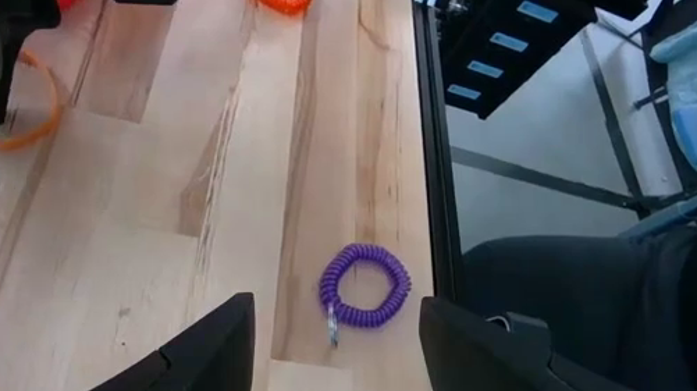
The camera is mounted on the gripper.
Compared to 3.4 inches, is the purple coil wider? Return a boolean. false
